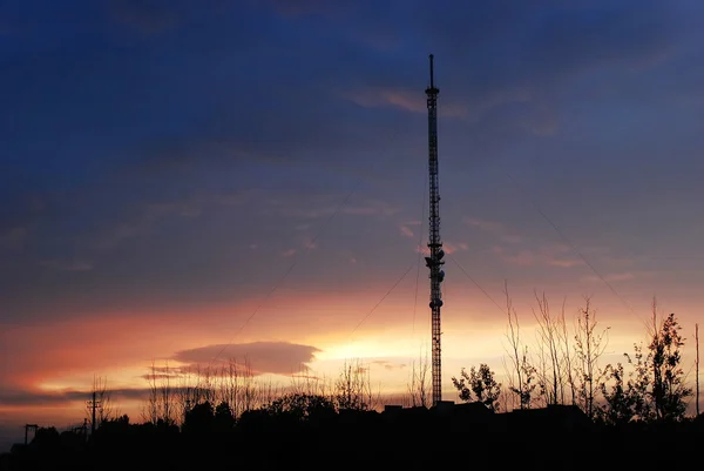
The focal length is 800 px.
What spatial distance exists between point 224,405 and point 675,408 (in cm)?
2636

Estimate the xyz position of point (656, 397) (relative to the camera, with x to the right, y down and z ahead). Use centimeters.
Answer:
(1278, 680, 3378)

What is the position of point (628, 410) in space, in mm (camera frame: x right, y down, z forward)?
(11693, 7398, 34062)

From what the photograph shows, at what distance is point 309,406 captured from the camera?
2495 inches

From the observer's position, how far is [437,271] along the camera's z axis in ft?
165

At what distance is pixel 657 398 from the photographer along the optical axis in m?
33.8

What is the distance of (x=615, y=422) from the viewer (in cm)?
3225

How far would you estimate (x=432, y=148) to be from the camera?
49875 millimetres

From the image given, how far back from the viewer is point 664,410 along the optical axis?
3388cm

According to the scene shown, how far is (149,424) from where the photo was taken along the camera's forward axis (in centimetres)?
4531

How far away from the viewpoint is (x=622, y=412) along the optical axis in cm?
3388

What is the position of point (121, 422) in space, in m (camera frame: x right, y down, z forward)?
(-15.20, 12.30, 53.06)

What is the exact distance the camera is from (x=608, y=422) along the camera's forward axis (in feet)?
107

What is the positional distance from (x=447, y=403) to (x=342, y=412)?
4.55m
